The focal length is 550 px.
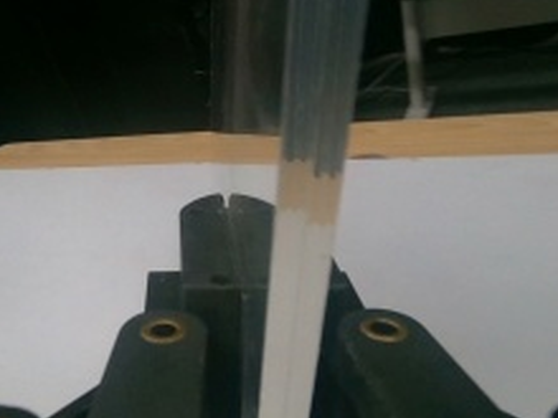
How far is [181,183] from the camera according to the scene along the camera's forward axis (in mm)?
514

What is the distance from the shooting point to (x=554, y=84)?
1.794 m

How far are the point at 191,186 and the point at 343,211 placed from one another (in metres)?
0.154

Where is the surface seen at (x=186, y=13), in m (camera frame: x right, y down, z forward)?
(-0.298, -0.624, 1.731)

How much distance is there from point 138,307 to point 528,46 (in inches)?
75.90

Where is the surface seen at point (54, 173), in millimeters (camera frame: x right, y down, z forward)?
(-254, -40, 594)

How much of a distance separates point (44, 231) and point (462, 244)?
357 millimetres

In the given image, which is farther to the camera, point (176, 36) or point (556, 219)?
point (176, 36)

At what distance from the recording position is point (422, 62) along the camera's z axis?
1.752 metres

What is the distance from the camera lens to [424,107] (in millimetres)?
1823

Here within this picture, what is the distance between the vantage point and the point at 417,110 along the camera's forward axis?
1.817m

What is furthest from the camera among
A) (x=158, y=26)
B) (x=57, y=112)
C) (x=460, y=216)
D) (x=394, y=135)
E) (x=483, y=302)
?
(x=158, y=26)

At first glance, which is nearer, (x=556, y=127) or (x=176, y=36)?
(x=556, y=127)

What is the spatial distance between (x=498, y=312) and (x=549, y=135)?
0.716 feet

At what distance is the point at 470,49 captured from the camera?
1.971 metres

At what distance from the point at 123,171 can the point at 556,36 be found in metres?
1.798

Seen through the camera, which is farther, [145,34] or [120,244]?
[145,34]

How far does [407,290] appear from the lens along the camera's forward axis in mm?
352

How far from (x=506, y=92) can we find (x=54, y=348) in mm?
1741

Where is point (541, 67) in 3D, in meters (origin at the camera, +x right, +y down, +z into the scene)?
(0.821, -0.453, 1.896)

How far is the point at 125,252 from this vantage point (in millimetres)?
444

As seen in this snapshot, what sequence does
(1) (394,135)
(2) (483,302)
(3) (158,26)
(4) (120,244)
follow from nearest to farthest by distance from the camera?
(2) (483,302)
(4) (120,244)
(1) (394,135)
(3) (158,26)

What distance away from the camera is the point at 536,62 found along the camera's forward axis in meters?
1.935
